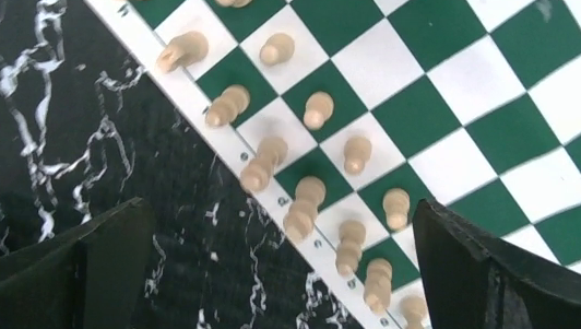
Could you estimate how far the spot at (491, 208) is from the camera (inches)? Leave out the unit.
10.8

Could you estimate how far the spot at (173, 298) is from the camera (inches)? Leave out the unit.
14.2

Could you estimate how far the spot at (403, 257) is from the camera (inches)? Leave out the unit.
11.9

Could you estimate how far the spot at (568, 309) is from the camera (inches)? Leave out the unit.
2.5

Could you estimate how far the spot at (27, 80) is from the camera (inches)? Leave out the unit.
12.2

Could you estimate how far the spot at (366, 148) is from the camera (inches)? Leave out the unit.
10.8

